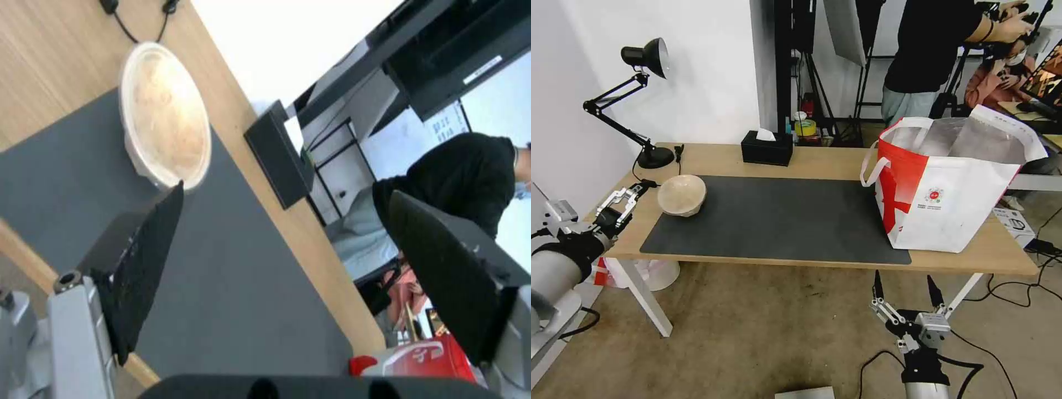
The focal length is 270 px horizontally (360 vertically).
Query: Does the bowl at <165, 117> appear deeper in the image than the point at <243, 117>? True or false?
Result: false
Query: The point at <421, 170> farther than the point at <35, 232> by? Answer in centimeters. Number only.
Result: 117.2
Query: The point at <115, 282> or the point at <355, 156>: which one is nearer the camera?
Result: point at <115, 282>
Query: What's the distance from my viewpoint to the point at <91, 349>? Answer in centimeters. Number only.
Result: 6.1
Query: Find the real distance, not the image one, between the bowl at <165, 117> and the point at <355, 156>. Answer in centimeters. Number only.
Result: 272.6
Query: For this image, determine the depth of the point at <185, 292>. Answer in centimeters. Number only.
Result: 38.9
